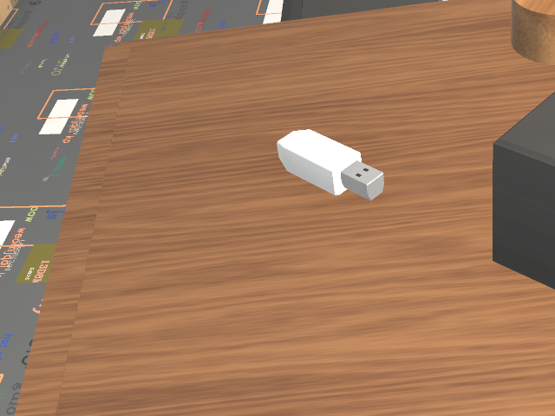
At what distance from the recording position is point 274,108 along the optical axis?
0.369 m

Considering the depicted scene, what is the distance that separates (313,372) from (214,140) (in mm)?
121

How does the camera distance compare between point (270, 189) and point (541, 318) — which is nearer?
point (541, 318)

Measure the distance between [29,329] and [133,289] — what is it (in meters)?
0.410

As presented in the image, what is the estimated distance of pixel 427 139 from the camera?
34.0 cm

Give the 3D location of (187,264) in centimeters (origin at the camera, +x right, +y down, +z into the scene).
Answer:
(-2.8, 1.8, 30.5)

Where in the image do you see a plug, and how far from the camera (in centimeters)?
(329,165), 31.7 centimeters

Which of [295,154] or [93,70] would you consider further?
[93,70]

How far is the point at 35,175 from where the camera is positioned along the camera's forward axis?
834 mm

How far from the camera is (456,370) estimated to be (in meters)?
0.257

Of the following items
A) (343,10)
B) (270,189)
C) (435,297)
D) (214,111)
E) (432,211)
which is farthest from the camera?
(343,10)

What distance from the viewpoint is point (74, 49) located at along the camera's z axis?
1006mm

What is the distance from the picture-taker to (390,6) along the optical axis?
765 mm

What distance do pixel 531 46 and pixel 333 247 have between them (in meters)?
0.126

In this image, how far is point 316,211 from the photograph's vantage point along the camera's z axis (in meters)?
0.317

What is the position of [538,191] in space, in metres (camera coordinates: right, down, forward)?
(0.069, -0.004, 0.257)

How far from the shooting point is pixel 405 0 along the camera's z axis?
817 millimetres

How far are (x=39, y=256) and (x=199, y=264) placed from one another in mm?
470
